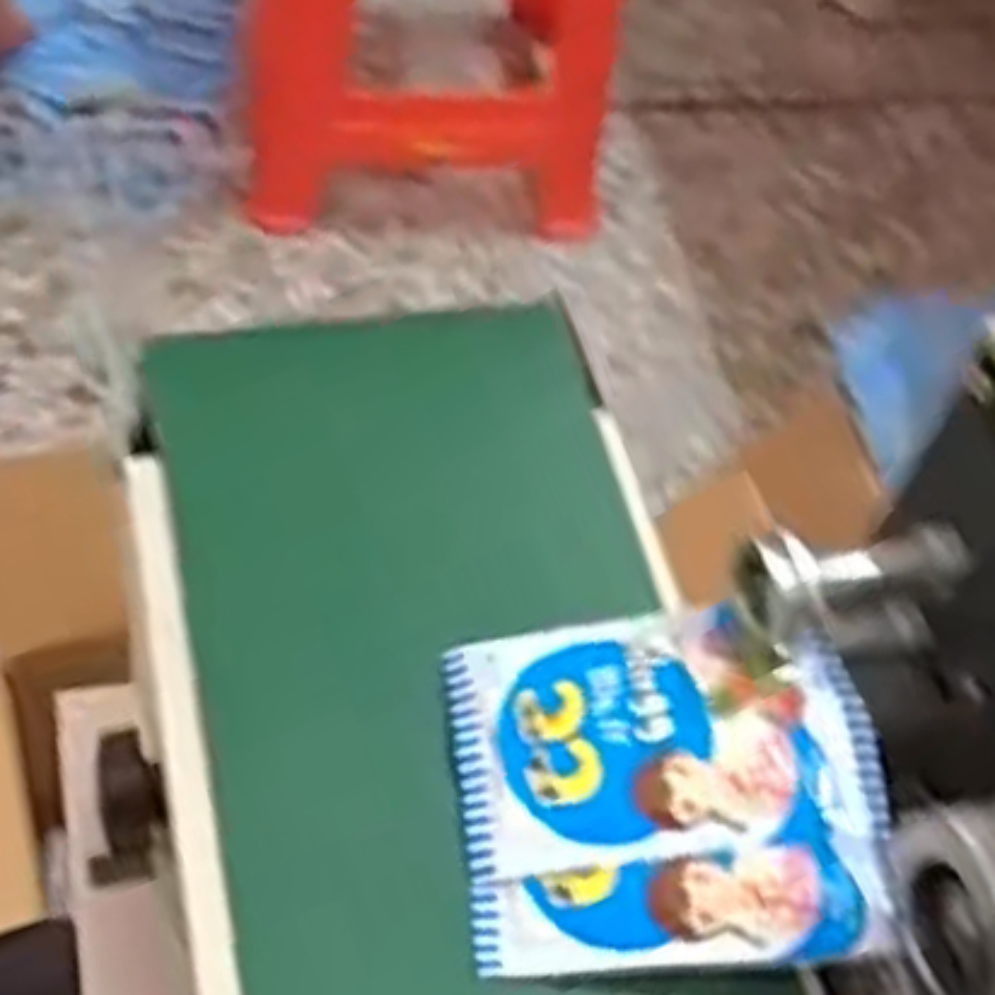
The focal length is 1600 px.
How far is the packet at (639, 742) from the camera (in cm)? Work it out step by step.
Endpoints: (451, 759), (870, 717)
True size ~ 10.8 cm
Apparent size = sqrt((870 - 451)**2 + (759 - 717)**2) = 421 px
Distance = focal length * true size / apparent size = 1600 * 10.8 / 421 = 41.0 cm
